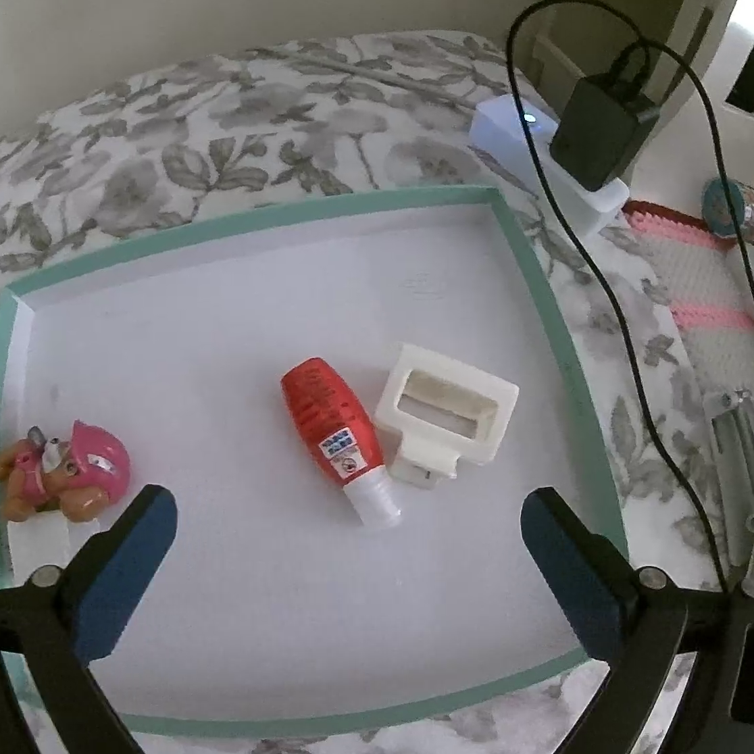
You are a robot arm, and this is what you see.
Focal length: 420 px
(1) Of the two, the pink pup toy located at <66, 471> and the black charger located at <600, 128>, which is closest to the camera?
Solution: the pink pup toy
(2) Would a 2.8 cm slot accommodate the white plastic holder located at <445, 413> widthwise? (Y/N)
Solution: N
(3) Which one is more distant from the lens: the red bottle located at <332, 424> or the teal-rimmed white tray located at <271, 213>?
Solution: the teal-rimmed white tray
